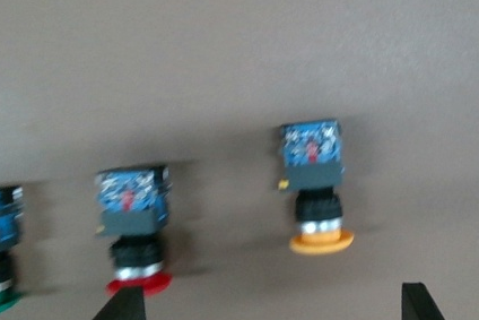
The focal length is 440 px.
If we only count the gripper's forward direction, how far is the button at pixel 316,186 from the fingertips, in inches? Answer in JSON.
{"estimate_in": 3.9}
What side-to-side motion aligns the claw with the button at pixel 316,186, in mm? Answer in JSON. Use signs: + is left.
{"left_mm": -21}
